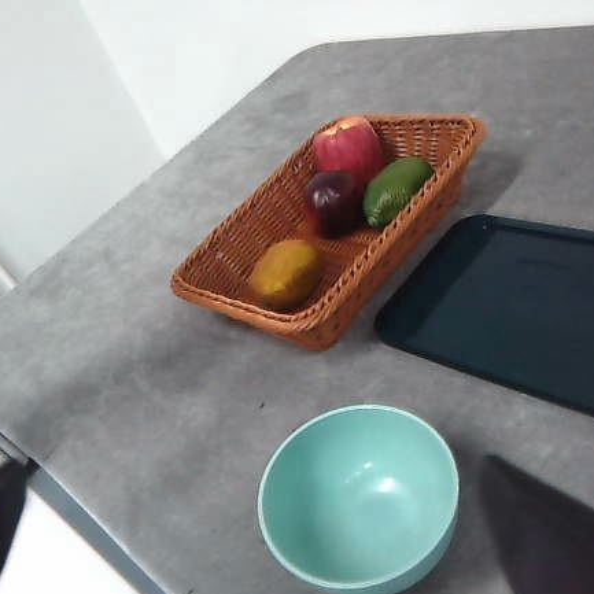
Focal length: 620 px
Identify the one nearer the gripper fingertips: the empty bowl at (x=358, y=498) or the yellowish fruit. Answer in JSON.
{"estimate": "empty bowl"}
